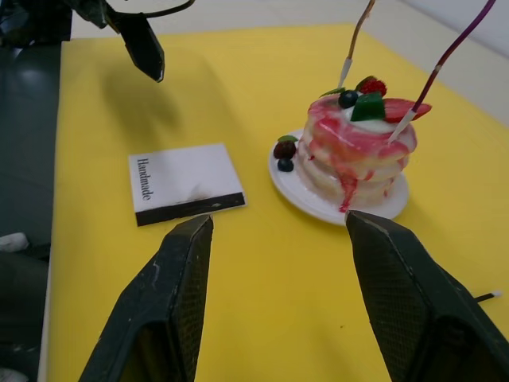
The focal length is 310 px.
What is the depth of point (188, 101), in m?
0.344
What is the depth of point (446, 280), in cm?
6.4
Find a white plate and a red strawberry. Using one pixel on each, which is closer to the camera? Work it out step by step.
White plate: at (289, 183), depth ≈ 25.3 cm
Red strawberry: at (371, 85), depth ≈ 22.6 cm
Comparison: 22.6 < 25.3
Answer: red strawberry
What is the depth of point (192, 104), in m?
0.341
